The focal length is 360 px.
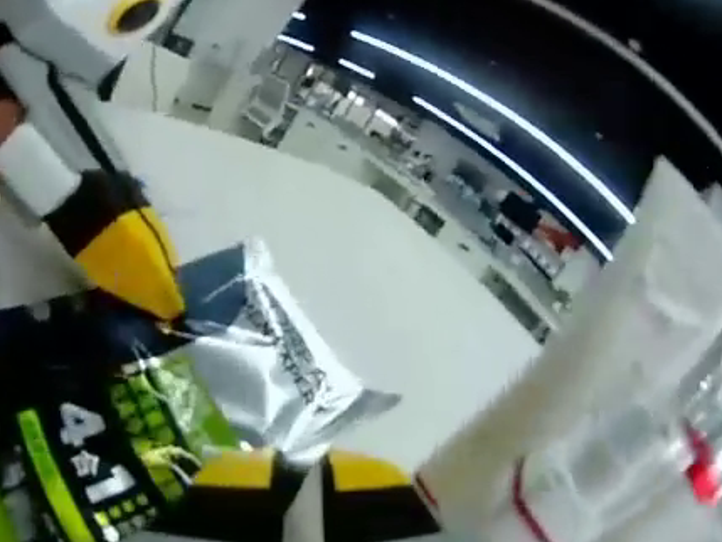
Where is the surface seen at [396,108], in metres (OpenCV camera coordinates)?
(0.597, -2.420, 4.900)

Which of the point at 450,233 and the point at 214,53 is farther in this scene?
the point at 214,53

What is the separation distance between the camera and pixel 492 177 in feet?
15.578

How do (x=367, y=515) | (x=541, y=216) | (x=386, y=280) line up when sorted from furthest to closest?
(x=541, y=216) → (x=386, y=280) → (x=367, y=515)

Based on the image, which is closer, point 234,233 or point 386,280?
point 234,233

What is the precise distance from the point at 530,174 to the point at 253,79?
3562 mm

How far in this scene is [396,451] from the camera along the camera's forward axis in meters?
0.215

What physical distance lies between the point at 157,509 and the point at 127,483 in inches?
0.60

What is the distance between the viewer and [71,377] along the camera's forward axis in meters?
0.106

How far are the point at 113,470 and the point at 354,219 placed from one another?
0.581 meters

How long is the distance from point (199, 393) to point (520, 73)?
4237 mm

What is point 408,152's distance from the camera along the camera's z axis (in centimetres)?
508.5

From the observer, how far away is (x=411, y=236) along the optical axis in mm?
902

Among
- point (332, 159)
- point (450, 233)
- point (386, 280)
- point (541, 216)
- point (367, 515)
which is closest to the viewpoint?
point (367, 515)

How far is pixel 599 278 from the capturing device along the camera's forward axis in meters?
0.109

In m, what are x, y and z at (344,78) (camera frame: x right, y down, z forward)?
(-0.148, -2.919, 4.801)

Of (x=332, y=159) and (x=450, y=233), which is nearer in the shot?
(x=450, y=233)

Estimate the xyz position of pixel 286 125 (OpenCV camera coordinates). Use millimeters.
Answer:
(-635, -1350, 3014)

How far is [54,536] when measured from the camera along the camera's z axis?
0.056m

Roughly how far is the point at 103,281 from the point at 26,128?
0.073 metres

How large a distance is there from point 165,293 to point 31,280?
0.082 m

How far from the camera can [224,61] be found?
3574 mm

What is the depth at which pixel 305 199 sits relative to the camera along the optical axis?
0.549 metres
